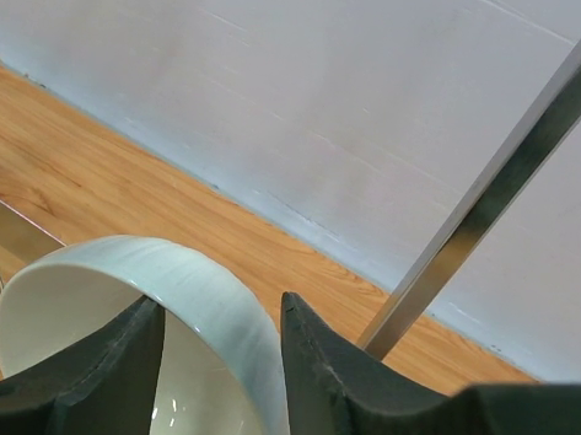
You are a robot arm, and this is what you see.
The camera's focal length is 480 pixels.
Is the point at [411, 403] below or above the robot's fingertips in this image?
Below

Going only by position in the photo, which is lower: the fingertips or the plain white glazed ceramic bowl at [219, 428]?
The plain white glazed ceramic bowl at [219, 428]

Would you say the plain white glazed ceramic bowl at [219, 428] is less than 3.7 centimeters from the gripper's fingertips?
No

